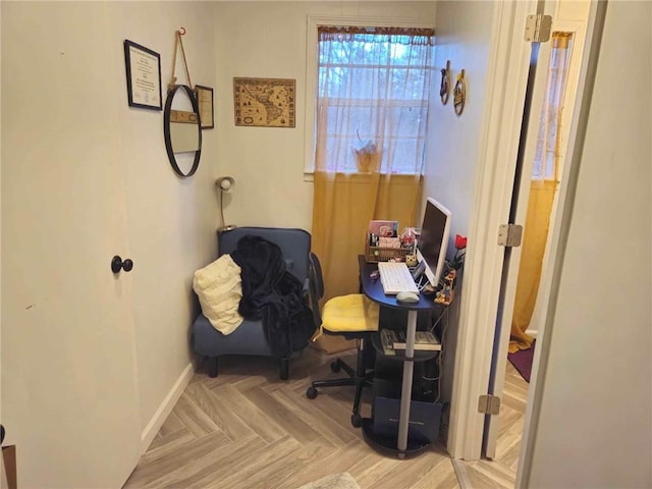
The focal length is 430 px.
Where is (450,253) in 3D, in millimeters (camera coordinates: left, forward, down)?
(-645, 2244, 45)

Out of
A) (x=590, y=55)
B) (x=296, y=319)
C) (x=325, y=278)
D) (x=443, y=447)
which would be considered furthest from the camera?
(x=325, y=278)

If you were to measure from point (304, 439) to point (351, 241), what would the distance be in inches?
58.5

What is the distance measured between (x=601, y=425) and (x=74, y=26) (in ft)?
5.52

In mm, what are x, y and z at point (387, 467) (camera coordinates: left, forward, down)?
(-288, 2027, 1039)

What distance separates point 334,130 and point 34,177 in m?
2.18

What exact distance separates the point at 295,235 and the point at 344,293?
0.63 metres

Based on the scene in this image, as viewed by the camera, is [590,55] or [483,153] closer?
[590,55]

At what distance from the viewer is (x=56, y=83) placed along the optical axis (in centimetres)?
122

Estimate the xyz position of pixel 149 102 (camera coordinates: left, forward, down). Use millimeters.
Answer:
(797, 1958, -641)

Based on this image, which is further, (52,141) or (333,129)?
(333,129)

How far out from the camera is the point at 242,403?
248 centimetres

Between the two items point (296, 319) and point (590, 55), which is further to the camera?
point (296, 319)

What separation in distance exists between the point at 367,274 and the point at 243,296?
81cm

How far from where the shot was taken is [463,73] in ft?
7.07

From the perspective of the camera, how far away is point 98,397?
1.55 m

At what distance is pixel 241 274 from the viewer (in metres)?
2.72

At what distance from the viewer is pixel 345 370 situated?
2709 mm

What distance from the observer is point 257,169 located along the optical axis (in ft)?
10.5

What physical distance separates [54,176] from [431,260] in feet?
5.16

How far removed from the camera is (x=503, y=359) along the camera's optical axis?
1.96 metres

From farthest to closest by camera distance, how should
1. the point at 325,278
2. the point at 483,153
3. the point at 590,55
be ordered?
the point at 325,278, the point at 483,153, the point at 590,55

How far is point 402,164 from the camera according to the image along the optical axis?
314 cm
